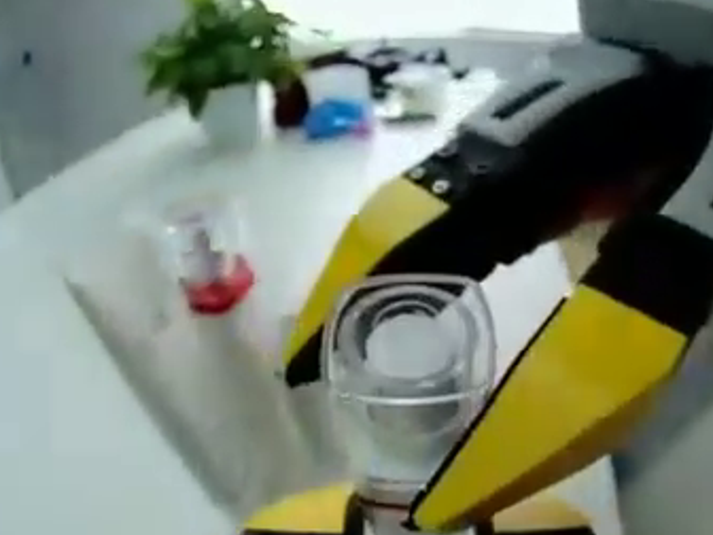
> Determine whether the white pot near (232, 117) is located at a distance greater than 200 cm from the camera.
No
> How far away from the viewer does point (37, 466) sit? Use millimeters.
263 mm
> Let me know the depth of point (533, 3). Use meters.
1.811 m
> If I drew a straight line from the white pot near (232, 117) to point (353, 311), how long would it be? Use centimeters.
87.9 cm
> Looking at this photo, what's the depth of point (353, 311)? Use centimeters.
8.4 cm
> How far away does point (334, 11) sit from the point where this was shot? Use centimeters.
198.6 cm
